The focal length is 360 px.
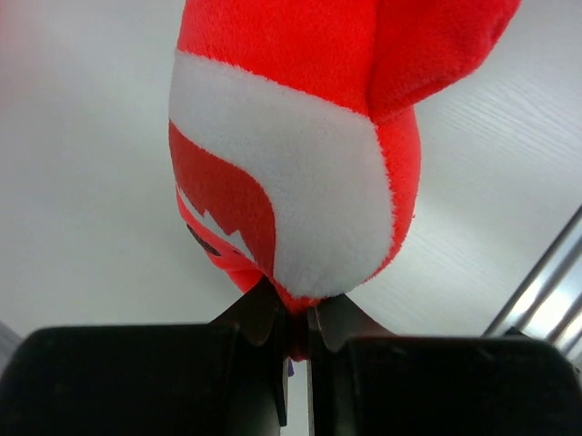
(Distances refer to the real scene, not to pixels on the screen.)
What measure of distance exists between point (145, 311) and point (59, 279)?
11.3 centimetres

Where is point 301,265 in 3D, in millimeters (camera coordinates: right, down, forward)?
(2, 13, 95)

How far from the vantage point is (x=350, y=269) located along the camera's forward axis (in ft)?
0.308

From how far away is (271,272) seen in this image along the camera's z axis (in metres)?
0.100

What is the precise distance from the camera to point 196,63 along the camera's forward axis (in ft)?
0.308

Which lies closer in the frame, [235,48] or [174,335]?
[174,335]

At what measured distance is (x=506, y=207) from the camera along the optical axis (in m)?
0.325

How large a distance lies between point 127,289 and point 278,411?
1.225 ft

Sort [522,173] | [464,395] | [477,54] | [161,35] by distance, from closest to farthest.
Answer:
[464,395] < [477,54] < [522,173] < [161,35]

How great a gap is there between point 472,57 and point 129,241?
0.385 metres

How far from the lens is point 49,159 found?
15.62 inches

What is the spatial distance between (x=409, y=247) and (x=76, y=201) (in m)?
0.362

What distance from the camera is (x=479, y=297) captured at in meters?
0.334

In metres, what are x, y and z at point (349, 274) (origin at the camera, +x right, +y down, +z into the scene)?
(0.014, 0.015, 0.094)

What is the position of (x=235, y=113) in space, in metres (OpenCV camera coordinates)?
(-0.016, -0.027, 0.092)

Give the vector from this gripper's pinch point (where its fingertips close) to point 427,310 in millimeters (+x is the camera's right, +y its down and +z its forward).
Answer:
(127, 70, 193)

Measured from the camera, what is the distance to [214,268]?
1.225 feet

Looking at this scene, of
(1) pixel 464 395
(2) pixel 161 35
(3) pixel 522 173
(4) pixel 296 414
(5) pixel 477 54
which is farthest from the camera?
(2) pixel 161 35

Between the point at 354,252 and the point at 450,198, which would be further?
the point at 450,198

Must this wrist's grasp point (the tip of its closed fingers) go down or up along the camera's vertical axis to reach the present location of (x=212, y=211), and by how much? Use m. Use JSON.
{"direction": "up", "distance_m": 0.021}

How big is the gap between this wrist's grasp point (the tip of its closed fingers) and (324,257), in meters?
0.057

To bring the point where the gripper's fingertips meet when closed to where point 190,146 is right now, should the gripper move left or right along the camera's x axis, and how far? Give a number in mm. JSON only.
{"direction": "left", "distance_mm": 31}

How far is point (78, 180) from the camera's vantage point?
0.393 metres

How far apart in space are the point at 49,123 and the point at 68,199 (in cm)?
8.8

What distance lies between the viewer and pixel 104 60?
0.379 m

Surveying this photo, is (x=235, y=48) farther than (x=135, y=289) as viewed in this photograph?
No

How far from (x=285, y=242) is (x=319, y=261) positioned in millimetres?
10
